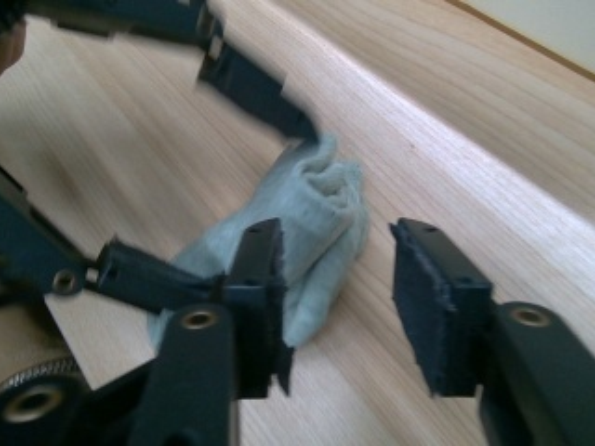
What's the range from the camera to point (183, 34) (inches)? 4.2
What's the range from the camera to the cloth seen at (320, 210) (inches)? 4.0
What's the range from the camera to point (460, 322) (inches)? 2.7
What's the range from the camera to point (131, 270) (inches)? 4.4
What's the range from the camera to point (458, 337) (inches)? 2.7
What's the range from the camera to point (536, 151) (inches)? 5.6
